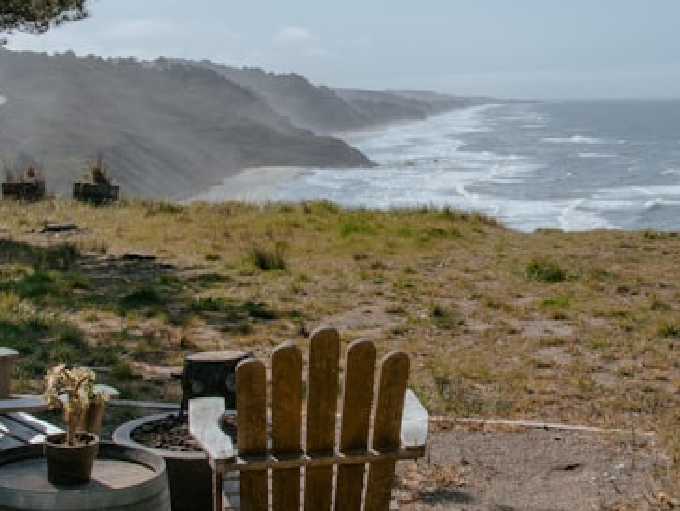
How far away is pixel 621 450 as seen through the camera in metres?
6.16

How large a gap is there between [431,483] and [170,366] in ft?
9.88

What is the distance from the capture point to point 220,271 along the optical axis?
1262cm

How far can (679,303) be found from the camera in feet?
35.6

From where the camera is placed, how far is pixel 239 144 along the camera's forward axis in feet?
253

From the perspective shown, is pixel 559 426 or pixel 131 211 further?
pixel 131 211

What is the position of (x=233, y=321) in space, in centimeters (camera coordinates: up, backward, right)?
(-54, -984, -88)

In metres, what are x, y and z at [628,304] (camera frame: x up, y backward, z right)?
(-0.50, -10.70, 2.89)

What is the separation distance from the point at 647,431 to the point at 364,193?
132ft

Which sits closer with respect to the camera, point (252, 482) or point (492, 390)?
point (252, 482)

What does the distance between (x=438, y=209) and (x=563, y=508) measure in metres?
14.1

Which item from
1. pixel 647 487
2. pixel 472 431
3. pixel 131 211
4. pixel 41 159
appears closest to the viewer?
pixel 647 487

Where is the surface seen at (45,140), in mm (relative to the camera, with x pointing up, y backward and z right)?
(6880, -66224, -16754)

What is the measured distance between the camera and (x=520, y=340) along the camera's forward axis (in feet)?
30.0

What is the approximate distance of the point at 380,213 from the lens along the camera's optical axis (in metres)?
18.0

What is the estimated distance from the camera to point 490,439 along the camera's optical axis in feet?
21.2

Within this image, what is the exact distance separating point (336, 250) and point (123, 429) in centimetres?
898

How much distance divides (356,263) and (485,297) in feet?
7.87

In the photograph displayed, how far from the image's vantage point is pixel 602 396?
7.37 m

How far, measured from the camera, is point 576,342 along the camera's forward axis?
358 inches

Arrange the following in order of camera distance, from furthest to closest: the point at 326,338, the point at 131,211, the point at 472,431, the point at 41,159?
1. the point at 41,159
2. the point at 131,211
3. the point at 472,431
4. the point at 326,338

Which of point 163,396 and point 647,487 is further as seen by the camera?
point 163,396

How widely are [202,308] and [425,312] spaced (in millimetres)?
2038
